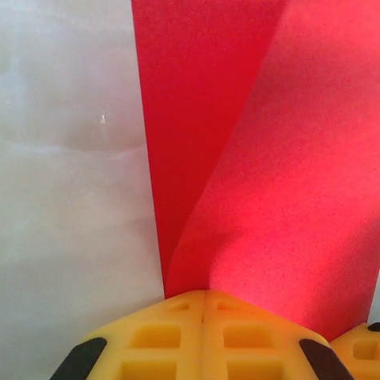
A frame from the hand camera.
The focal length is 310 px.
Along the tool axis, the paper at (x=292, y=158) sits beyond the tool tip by 0.014 metres.
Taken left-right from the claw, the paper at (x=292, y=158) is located 0.025 metres right.
